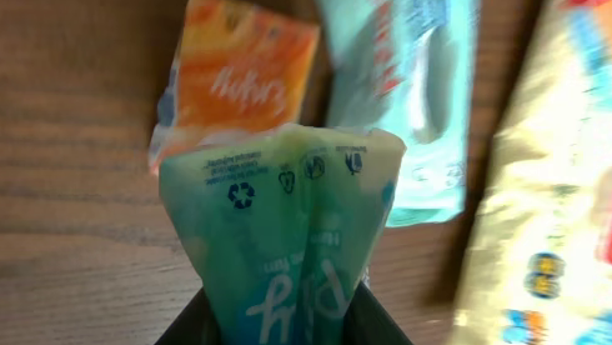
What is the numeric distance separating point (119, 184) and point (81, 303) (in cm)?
5.5

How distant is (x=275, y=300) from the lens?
72 millimetres

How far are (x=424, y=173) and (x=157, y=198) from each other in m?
0.115

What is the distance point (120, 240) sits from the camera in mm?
174

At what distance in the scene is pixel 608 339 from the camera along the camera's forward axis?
0.583 ft

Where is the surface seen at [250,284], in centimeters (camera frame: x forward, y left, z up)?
(7.1, 1.0, -1.9)

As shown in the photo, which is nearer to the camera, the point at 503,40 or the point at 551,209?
the point at 551,209

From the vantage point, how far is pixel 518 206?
0.195 metres

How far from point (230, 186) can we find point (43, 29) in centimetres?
14.4

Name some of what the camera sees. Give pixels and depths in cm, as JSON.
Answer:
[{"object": "teal packet", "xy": [411, 64], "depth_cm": 15.4}, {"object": "green pouch", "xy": [280, 226], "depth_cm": 7.2}, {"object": "orange packet", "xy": [240, 84], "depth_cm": 14.9}]

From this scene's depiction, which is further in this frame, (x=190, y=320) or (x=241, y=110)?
(x=241, y=110)

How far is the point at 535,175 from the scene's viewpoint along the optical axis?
0.196 metres

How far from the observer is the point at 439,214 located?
7.53 inches

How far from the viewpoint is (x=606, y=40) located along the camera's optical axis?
18.1 centimetres

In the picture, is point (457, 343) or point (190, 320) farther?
point (457, 343)

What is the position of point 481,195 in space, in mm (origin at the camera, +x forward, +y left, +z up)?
(219, -91, -12)

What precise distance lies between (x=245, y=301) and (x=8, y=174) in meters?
0.146

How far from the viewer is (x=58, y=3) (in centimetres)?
15.8
